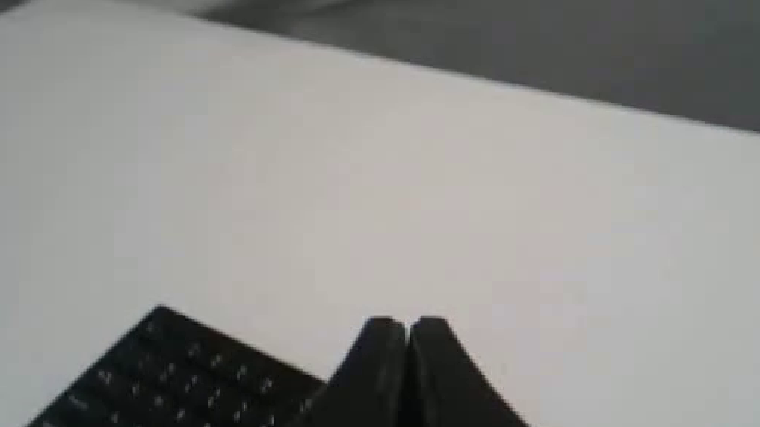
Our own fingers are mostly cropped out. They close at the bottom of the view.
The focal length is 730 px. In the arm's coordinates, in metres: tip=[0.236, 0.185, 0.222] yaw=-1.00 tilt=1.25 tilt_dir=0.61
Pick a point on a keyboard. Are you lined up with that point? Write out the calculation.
Keyboard: pixel (179, 402)
Where the gripper would land if it went straight down: below the picture
Error right in the picture ≈ -0.146 m
Error up in the picture ≈ 0.176 m
Picture right, in the arm's axes = (cos(yaw), sin(yaw)) = (cos(-1.00), sin(-1.00)) = (0.540, -0.841)
Picture up, in the arm's axes = (-sin(yaw), cos(yaw)) = (0.841, 0.540)
Move = error right * picture right + error up * picture up = -0.146 * (0.540, -0.841) + 0.176 * (0.841, 0.540) = (0.069, 0.218) m
Target = tip + move = (0.236, 0.185) + (0.069, 0.218) = (0.305, 0.403) m
Distance to move = sqrt(0.069^2 + 0.218^2) = 0.229 m
Lined up (within 0.02 m)? 0.229 >= 0.02, so no
